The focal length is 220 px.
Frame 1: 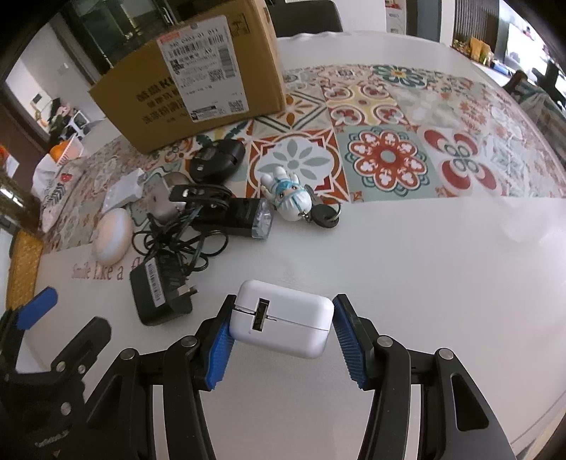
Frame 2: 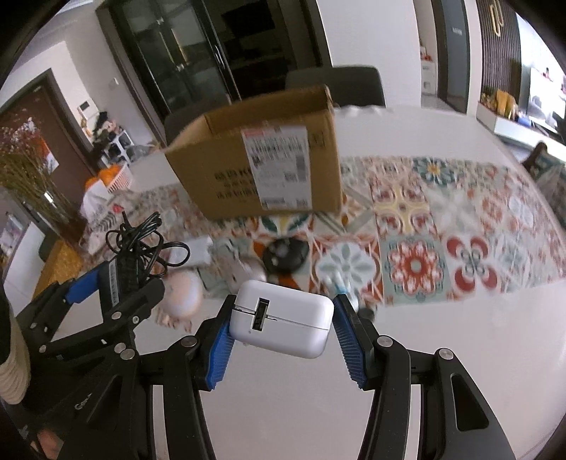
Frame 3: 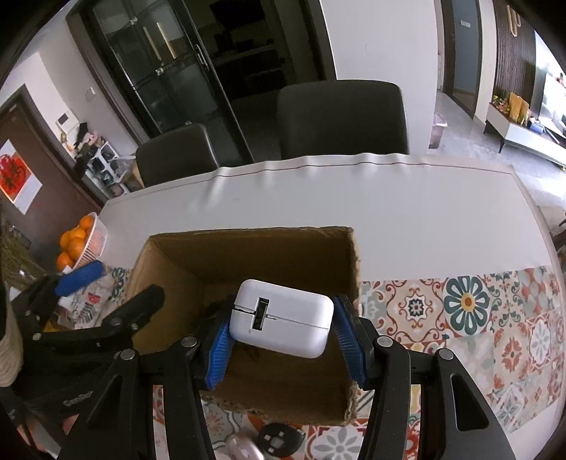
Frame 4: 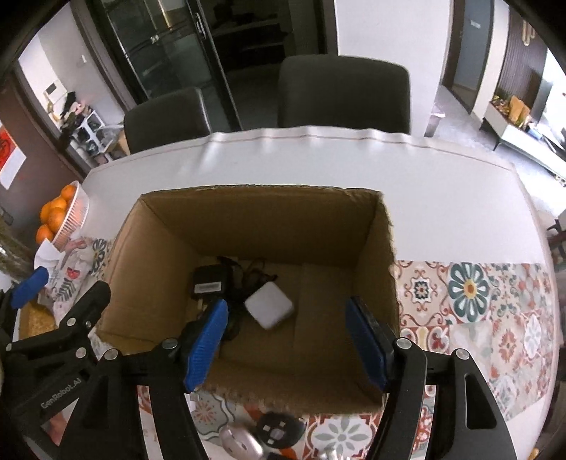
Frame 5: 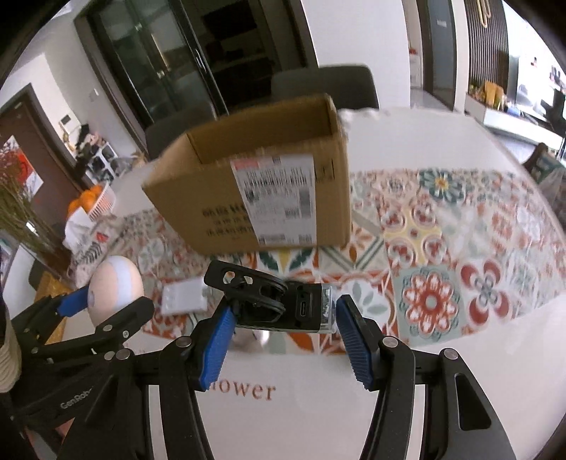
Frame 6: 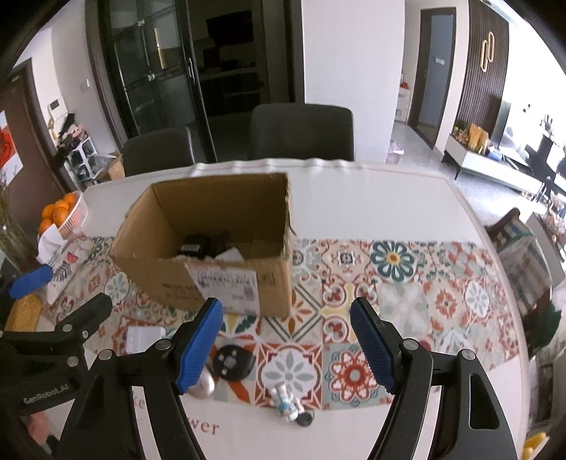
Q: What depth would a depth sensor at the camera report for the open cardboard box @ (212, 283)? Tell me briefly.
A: Around 0.233 meters.
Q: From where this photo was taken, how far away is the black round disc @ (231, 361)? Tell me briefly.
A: It's about 0.250 meters away.
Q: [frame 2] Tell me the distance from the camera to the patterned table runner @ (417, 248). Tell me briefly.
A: Roughly 0.249 meters from the viewpoint.
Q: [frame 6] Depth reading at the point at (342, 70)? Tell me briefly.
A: Close to 0.945 meters.
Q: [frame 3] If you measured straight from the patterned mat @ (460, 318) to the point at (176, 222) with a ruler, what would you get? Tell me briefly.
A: Straight line: 0.588 meters.
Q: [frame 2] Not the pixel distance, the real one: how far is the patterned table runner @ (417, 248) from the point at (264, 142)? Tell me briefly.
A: They're about 0.232 meters apart.
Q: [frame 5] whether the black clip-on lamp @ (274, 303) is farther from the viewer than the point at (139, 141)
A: Nope
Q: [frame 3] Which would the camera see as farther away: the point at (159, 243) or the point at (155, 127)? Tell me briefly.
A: The point at (155, 127) is the more distant one.
